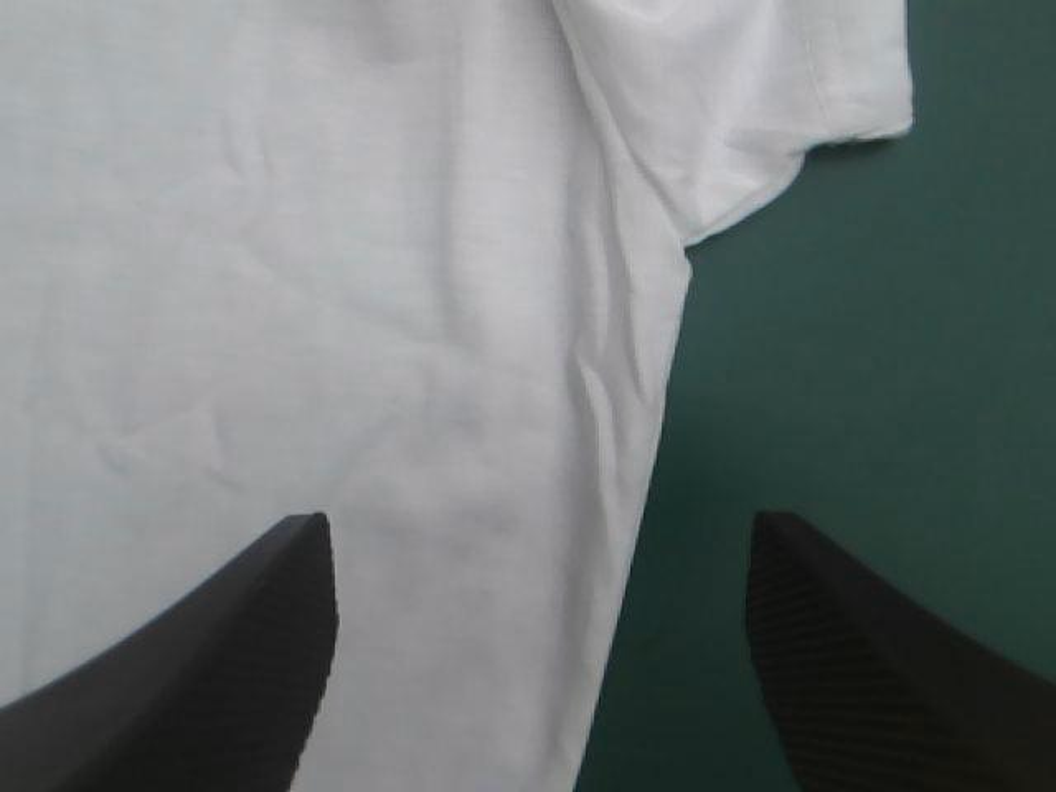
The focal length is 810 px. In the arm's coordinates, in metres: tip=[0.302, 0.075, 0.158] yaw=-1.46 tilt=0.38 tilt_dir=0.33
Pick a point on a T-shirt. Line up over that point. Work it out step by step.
T-shirt: at (347, 263)
Going straight down, the gripper lands at: (558, 490)
Error right in the picture ≈ -0.056 m
Error up in the picture ≈ 0.057 m
Picture right, in the arm's axes = (cos(yaw), sin(yaw)) = (cos(-1.46), sin(-1.46)) = (0.111, -0.994)
Picture up, in the arm's axes = (-sin(yaw), cos(yaw)) = (0.994, 0.111)
Move = error right × picture right + error up × picture up = -0.056 × (0.111, -0.994) + 0.057 × (0.994, 0.111) = (0.050, 0.062) m
Goal = tip + move = (0.302, 0.075) + (0.050, 0.062) = (0.352, 0.137) m
Length of the move = √(0.050² + 0.062²) = 0.080 m
Lined up already (within 0.02 m)? 0.080 ≥ 0.02, so no
